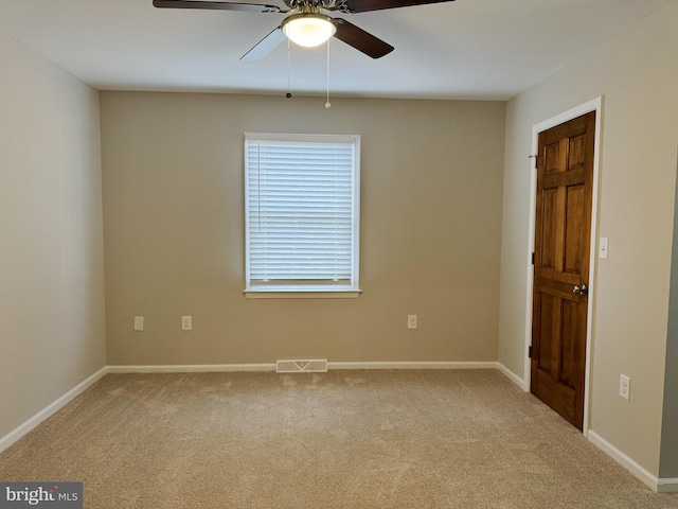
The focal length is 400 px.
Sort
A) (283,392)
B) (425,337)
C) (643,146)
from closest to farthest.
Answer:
(643,146) < (283,392) < (425,337)

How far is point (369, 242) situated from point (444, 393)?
1468 millimetres

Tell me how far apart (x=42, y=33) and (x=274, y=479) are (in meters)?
2.95

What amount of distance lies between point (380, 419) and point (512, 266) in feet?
6.04

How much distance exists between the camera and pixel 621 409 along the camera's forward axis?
7.66 ft

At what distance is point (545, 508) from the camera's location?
6.40 feet

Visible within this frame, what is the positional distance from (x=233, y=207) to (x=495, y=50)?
2421mm

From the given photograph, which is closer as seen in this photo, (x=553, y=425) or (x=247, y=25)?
(x=247, y=25)

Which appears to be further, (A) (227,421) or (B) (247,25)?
(A) (227,421)

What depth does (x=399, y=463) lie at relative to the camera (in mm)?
2295

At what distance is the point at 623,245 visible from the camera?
7.60ft

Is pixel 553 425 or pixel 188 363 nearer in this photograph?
pixel 553 425

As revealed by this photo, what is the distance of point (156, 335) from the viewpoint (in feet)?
12.2

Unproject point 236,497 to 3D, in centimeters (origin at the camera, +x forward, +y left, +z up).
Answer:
(200, 51, -121)

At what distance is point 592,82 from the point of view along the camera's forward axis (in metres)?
2.58

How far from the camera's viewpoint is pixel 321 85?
3385 millimetres

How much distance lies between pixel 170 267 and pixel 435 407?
2581 millimetres

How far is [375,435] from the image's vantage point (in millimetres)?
2613

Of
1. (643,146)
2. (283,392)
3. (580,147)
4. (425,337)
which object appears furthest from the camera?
(425,337)

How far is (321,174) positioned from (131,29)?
1.82 meters

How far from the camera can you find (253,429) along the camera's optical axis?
8.75 ft

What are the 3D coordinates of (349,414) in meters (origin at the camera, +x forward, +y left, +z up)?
(2.91, -0.07, -1.16)

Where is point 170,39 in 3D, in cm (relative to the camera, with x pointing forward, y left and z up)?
(251, 106, 134)
